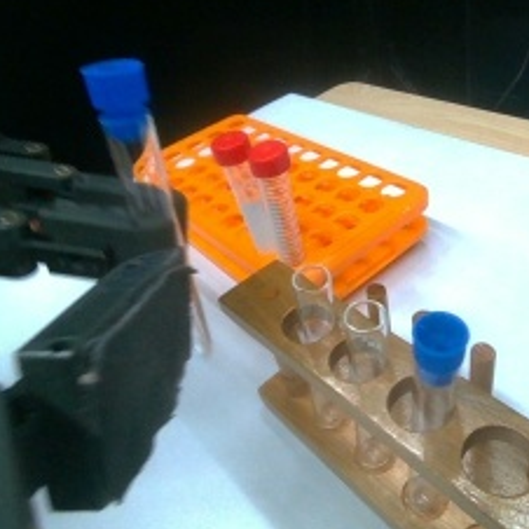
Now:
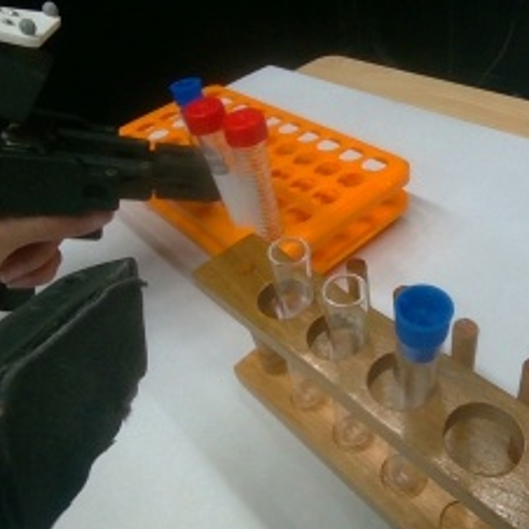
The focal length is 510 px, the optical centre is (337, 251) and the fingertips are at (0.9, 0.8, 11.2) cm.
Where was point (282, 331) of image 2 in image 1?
[305, 354]
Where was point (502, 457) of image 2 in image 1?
[522, 480]
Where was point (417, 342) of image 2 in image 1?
[434, 366]
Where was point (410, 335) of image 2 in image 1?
[427, 360]
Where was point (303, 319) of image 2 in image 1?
[325, 343]
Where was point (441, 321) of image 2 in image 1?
[457, 346]
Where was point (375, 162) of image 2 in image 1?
[394, 188]
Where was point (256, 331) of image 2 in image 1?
[280, 354]
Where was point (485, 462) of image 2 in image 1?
[505, 485]
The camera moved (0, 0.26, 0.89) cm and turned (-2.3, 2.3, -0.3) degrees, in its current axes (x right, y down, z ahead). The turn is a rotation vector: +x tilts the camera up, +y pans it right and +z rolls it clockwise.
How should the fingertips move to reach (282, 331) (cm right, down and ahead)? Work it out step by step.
Match in image 1: (305, 354)
Lens distortion: small
Corrected for the turn = (305, 354) rotated by (2.3, -2.3, 0.3) degrees = (284, 333)
Parallax in x = 284 - 282 = 2 px, too small to triangulate
Estimated depth ≈ 18.8 cm
Right of the camera = (x - centre x) · depth / focal length = (282 - 337) · 18.8 / 510 = -2.0 cm
Down from the camera = (y - centre y) · depth / focal length = (331 - 251) · 18.8 / 510 = 2.9 cm
Offset = (right, down, depth) - fingertips = (-2.0, 2.9, 18.8) - (0.9, 0.8, 11.2) = (-2.9, 2.1, 7.6) cm
If I closed now, would that point be between the fingertips? no
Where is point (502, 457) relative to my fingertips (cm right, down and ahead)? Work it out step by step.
Match in image 1: (522, 480)
Lens distortion: small
Corrected for the turn = (522, 480) rotated by (2.3, -2.3, 0.3) degrees = (495, 454)
Parallax in x = 495 - 502 = -7 px, too small to triangulate
Estimated depth ≈ 14.8 cm
Right of the camera = (x - centre x) · depth / focal length = (502 - 337) · 14.8 / 510 = 4.8 cm
Down from the camera = (y - centre y) · depth / focal length = (457 - 251) · 14.8 / 510 = 6.0 cm
Offset = (right, down, depth) - fingertips = (4.8, 6.0, 14.8) - (0.9, 0.8, 11.2) = (3.9, 5.2, 3.6) cm
If I closed now, would that point be between the fingertips? no
